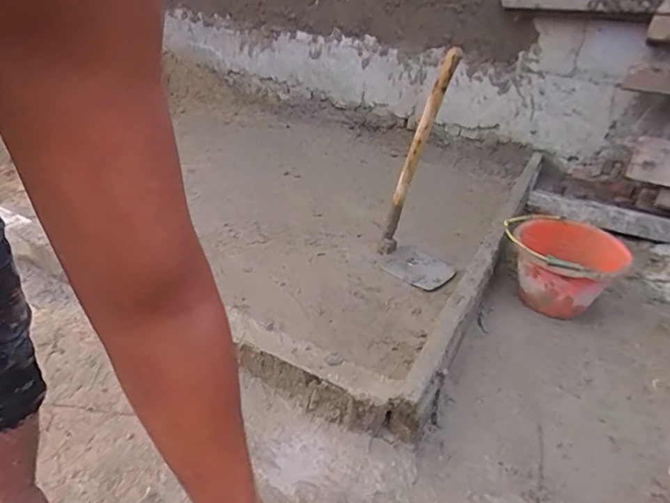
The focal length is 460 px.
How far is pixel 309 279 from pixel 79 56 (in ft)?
3.891

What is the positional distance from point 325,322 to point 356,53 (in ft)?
5.532

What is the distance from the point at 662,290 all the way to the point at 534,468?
950mm

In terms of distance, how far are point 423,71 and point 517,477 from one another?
6.026ft

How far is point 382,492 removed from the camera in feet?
2.643

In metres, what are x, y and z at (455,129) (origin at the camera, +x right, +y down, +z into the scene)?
(0.601, -0.608, 2.277)

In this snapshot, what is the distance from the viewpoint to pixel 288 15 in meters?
2.516

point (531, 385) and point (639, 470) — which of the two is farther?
point (531, 385)

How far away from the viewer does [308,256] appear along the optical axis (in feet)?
4.886

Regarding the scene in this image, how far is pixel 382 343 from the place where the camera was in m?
1.170

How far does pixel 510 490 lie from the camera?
858mm

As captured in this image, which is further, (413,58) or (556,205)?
(413,58)

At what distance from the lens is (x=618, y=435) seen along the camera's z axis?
0.981 meters

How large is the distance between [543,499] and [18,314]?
0.902 m

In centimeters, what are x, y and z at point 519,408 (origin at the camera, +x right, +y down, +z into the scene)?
(40.6, 34.5, 100.6)

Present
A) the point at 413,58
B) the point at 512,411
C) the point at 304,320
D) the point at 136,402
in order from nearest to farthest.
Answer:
the point at 136,402 < the point at 512,411 < the point at 304,320 < the point at 413,58

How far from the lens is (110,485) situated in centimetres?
81.4

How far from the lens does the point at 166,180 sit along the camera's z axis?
0.973ft

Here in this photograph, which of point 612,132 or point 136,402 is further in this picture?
point 612,132

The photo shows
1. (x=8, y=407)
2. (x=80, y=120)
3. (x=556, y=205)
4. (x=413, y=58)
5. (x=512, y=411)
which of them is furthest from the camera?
(x=413, y=58)

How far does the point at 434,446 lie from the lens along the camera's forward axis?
2.956 feet

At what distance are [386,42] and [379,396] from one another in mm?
1926

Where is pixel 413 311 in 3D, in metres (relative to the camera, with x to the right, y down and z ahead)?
(0.219, 0.166, 1.279)
